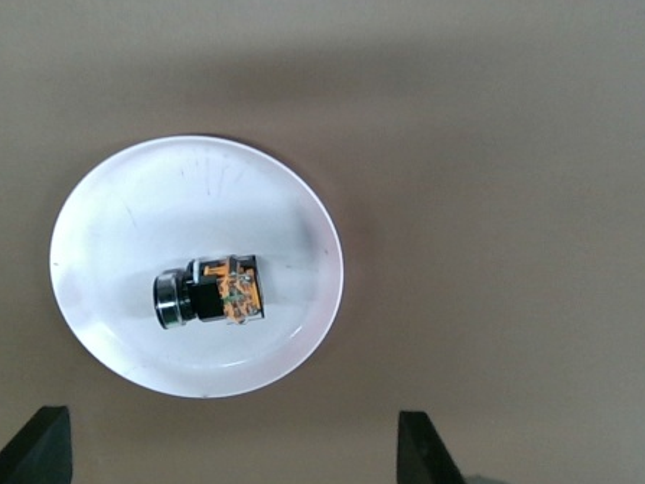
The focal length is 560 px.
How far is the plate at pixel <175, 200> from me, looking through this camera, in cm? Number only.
35.1

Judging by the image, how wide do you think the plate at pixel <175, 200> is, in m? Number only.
0.185

